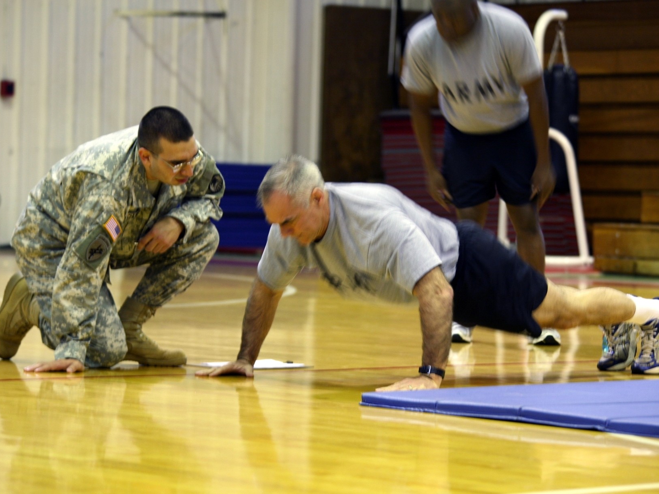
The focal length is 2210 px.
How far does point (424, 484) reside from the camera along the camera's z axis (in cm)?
407

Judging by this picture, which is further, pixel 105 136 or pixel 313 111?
pixel 313 111

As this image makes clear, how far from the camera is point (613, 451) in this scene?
4595mm

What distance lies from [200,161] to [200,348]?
1189mm

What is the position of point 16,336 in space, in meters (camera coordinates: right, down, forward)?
(-1.10, 0.31, 7.76)

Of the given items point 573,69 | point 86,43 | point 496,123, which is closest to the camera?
point 496,123

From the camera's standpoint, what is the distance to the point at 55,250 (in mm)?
7518

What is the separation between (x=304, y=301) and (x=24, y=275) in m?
5.20

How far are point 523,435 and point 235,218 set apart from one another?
16704 mm

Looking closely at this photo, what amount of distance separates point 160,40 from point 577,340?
1345cm

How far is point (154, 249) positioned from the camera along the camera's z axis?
7386mm

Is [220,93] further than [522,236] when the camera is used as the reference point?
Yes

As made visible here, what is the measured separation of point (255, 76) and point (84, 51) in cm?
189

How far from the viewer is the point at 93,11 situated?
22.1 metres

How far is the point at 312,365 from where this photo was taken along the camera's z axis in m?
7.61

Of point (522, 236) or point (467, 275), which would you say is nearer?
point (467, 275)

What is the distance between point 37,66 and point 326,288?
807 centimetres

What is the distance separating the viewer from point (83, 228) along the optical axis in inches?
272

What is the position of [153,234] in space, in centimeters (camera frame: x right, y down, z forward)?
(-58, -4, 729)

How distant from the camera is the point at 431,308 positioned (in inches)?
237

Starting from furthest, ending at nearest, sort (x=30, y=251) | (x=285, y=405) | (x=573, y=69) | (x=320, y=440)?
1. (x=573, y=69)
2. (x=30, y=251)
3. (x=285, y=405)
4. (x=320, y=440)

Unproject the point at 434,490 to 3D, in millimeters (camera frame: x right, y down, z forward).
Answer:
(188, 437, 3961)

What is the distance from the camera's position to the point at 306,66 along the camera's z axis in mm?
23406
